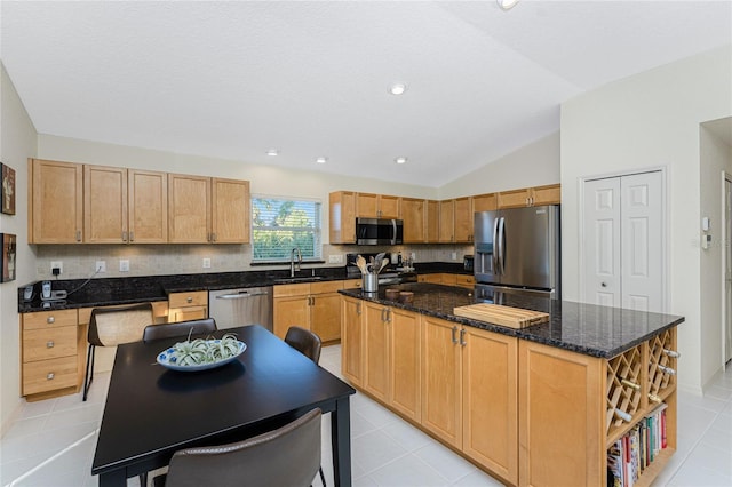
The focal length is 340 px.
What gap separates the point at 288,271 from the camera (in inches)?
185

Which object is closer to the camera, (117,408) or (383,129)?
(117,408)

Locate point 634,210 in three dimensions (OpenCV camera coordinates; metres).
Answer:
(2.55, -0.31, 3.25)

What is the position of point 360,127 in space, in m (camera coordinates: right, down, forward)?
(-0.06, -1.33, 3.91)

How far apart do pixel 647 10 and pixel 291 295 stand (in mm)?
4044

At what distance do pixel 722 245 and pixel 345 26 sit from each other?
3.95 metres

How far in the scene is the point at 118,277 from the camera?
3.60 metres

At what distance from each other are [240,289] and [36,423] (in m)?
1.82

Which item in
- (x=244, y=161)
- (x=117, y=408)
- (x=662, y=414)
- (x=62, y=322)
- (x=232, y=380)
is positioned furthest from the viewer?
(x=244, y=161)

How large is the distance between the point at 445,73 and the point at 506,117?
4.28 feet

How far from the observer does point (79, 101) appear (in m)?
2.88

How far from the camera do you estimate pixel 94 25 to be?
2.18 m

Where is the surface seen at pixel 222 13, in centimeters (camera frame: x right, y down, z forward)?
(-92, -147, 219)

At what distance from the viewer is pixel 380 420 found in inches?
99.1

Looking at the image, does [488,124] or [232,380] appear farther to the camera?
[488,124]

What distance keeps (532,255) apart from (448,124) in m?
1.81

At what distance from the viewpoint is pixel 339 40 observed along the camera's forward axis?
2.55 metres

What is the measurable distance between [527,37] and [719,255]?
9.07 feet

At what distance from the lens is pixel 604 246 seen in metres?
3.46

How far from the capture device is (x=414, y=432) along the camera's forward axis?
235cm

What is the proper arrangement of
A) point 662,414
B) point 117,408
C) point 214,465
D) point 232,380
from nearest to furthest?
point 214,465 → point 117,408 → point 232,380 → point 662,414

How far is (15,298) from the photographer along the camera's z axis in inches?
104

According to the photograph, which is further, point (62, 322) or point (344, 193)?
point (344, 193)
